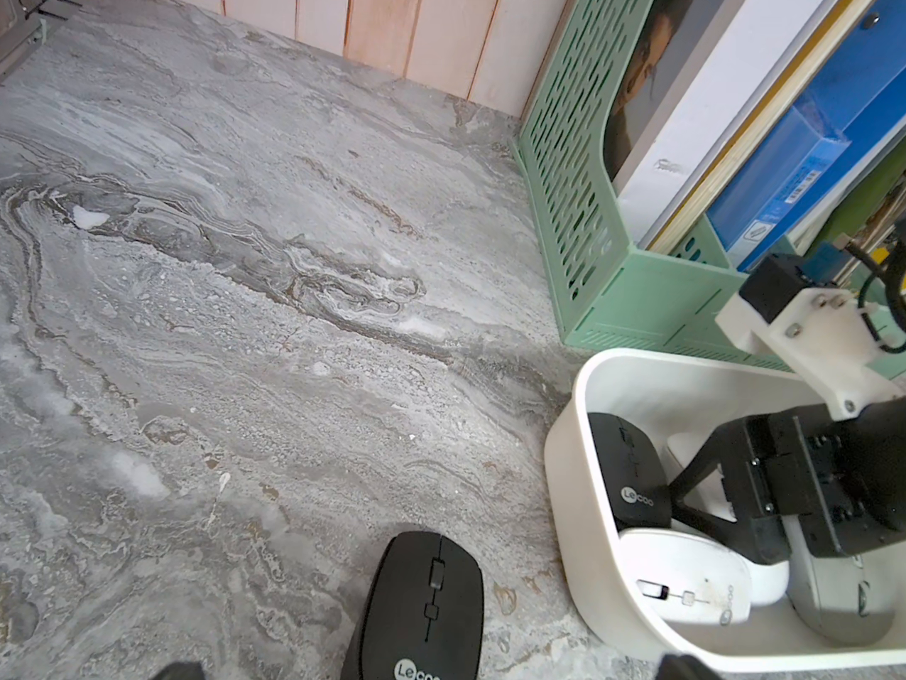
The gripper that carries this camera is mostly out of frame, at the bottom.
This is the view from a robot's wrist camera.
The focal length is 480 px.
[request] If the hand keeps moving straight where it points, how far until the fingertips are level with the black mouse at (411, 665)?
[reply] About 0.070 metres.
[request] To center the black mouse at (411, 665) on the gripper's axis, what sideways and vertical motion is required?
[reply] 0.008 metres left and 0.093 metres down.
